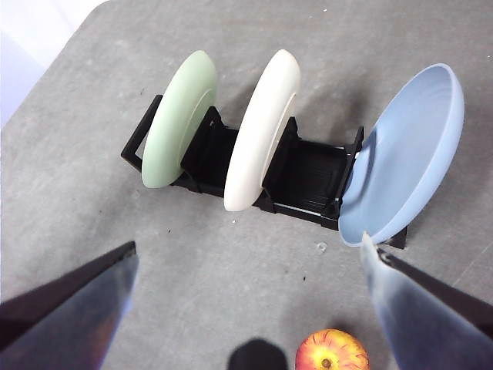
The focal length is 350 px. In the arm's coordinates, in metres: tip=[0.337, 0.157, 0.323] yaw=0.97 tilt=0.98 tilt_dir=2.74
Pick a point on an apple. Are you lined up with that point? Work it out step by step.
Apple: at (330, 350)
Where the gripper would land if lowered straight down: (323, 346)
Offset right in the image ≈ 0.006 m
Offset up in the image ≈ -0.003 m
Image right, in the arm's axes = (cos(yaw), sin(yaw)) = (cos(0.97), sin(0.97)) = (0.565, 0.825)
Image up, in the arm's axes = (-sin(yaw), cos(yaw)) = (-0.825, 0.565)
Move = offset right × image right + offset up × image up = 0.006 × (0.565, 0.825) + (-0.003) × (-0.825, 0.565) = (0.006, 0.003) m
Goal = tip + move = (0.337, 0.157) + (0.006, 0.003) = (0.343, 0.160) m
Distance to move = √(0.006² + 0.003²) = 0.007 m
Lined up (within 0.02 m)? 0.007 < 0.02, so yes
